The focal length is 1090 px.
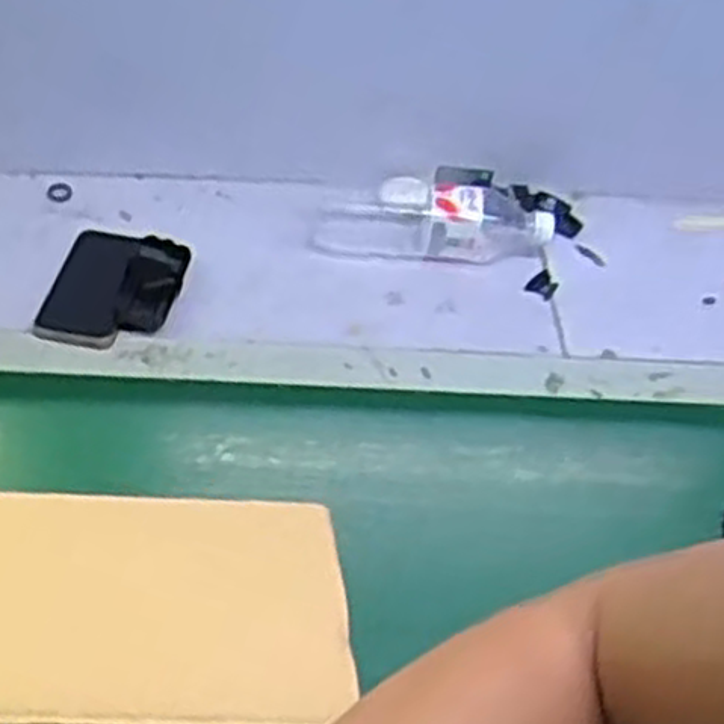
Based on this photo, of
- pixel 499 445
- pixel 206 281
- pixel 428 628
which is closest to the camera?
pixel 428 628

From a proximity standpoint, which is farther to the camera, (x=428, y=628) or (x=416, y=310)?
(x=416, y=310)

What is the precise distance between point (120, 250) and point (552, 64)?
16.91 inches

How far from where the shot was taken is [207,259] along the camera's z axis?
40.62 inches

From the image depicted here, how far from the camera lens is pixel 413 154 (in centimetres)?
112.7

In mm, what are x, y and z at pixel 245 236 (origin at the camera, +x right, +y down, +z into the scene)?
(-114, -120, 1066)

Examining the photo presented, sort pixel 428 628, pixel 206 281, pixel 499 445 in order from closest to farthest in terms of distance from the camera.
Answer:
pixel 428 628 < pixel 499 445 < pixel 206 281

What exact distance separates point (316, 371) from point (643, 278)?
33.0cm

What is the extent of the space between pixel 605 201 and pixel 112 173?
497 millimetres

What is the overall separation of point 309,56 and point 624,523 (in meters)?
0.519

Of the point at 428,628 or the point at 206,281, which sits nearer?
the point at 428,628

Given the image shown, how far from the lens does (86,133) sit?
3.595ft

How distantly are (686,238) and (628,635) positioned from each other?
76.1 centimetres

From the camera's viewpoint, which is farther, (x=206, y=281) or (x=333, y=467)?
(x=206, y=281)

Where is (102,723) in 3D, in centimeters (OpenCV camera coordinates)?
(-11.4, 15.8, 45.6)

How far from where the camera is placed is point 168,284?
984 mm

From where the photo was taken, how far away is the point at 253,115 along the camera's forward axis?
1.094 metres

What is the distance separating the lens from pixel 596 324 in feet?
3.337

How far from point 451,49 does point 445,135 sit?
9.1cm

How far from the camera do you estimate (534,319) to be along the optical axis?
3.358 ft

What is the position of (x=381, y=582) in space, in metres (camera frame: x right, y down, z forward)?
(0.015, 0.168, 0.823)

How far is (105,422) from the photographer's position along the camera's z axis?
0.875 metres

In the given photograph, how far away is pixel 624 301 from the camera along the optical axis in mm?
1041
